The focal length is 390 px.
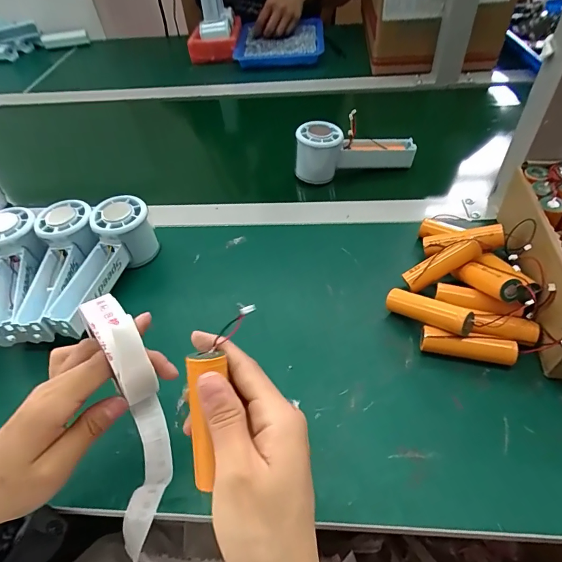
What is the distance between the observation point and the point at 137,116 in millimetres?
738

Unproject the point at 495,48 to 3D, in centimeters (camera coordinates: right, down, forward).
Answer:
(35.6, -38.6, 64.6)

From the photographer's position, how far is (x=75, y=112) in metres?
0.733

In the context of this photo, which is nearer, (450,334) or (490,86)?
(450,334)

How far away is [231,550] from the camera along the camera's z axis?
0.533ft

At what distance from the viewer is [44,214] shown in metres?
0.406

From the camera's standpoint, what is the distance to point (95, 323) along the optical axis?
0.729 feet

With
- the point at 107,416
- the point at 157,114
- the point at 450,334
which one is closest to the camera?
the point at 107,416

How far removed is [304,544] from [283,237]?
314mm

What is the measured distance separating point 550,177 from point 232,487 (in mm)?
379

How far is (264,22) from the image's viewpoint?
79.5 centimetres

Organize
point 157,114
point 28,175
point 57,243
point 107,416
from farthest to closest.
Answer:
point 28,175 > point 157,114 > point 57,243 > point 107,416

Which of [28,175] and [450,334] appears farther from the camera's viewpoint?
[28,175]

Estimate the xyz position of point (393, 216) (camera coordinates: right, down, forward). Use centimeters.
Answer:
(13.7, -7.9, 47.3)

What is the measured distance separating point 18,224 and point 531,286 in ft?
1.612

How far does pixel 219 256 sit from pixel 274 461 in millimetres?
285

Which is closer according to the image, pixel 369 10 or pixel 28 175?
pixel 369 10

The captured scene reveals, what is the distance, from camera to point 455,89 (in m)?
0.671

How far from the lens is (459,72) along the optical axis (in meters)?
0.642

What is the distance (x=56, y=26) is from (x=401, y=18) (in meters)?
0.787

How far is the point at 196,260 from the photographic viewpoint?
0.430m

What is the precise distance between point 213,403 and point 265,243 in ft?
0.870

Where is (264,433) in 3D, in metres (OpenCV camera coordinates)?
(-0.008, 0.073, 0.187)
